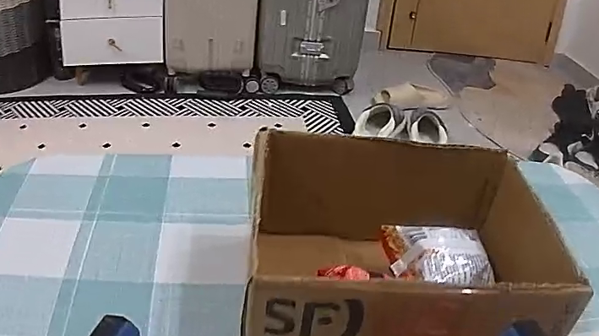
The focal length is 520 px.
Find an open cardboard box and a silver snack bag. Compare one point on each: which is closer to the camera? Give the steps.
Open cardboard box: pixel (410, 317), depth ~ 27.7 cm
Silver snack bag: pixel (439, 253), depth ~ 36.4 cm
Compare the depths: 27.7 < 36.4
Closer: open cardboard box
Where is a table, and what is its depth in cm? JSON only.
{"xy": [64, 260], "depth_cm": 38.8}
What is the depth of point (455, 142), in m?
1.605
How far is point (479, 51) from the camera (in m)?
2.375
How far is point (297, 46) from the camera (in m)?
1.661
